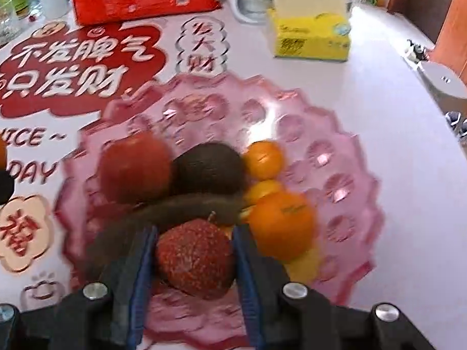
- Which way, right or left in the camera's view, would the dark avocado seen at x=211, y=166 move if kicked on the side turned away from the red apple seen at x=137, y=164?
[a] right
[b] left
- b
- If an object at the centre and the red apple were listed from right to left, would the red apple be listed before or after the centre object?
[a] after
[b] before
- a
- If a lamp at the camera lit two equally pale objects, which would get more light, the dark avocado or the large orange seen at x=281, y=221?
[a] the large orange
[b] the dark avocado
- a
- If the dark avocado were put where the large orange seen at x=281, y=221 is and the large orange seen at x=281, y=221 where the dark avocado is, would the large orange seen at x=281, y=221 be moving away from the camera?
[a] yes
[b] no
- a
